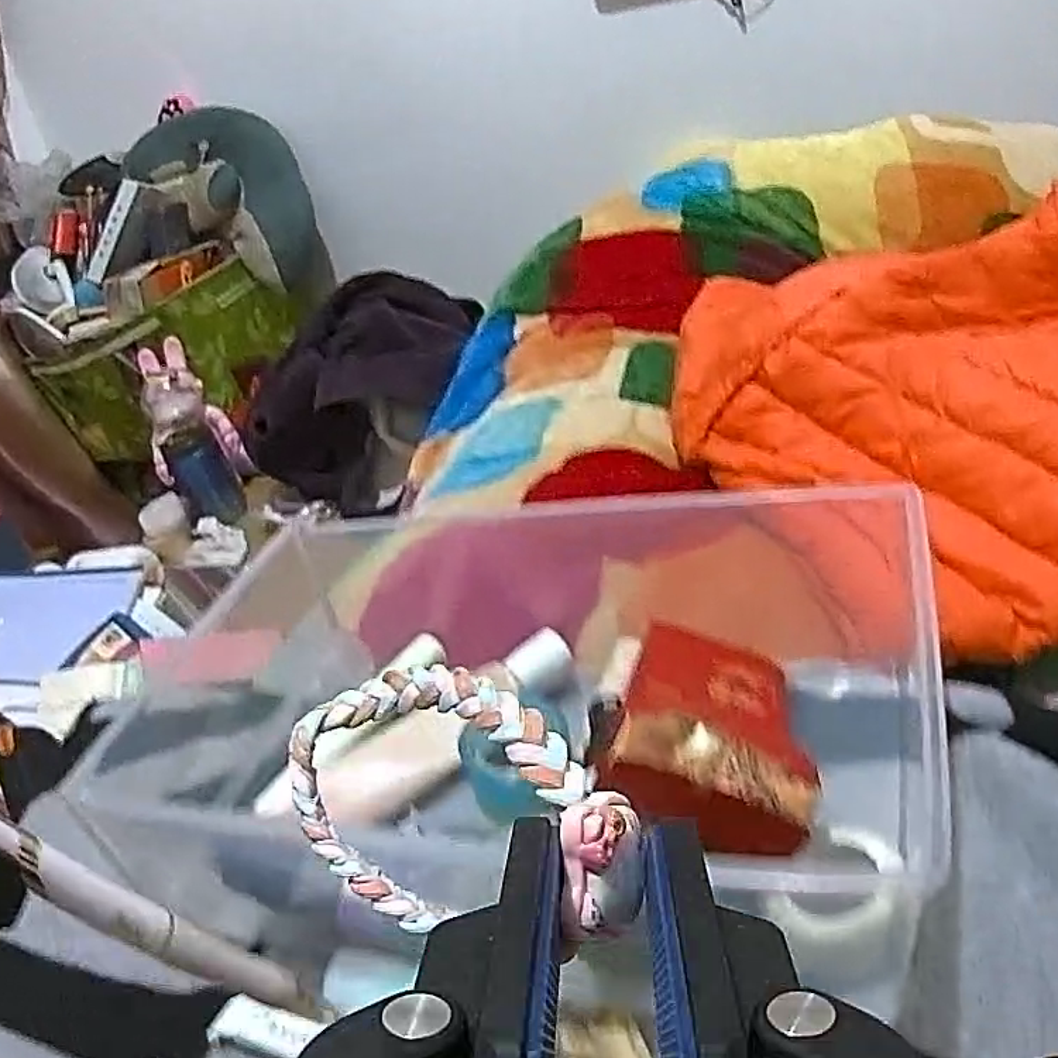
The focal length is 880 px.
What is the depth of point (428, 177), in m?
1.66
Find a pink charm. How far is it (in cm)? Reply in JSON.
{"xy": [601, 854], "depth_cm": 12.2}
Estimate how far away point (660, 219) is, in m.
0.82
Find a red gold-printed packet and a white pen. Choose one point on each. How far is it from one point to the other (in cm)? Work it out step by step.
Red gold-printed packet: at (721, 734), depth: about 22.0 cm
White pen: at (44, 854), depth: about 15.1 cm
Gap across the image: about 14.7 cm
Depth gap = 22.0 - 15.1 = 6.9 cm
Straight-line distance = sqrt(gap across the image^2 + depth gap^2) = sqrt(14.7^2 + 6.9^2) = 16.2 cm
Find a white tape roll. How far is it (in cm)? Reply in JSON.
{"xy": [841, 926], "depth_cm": 17.9}
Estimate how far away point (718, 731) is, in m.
0.22
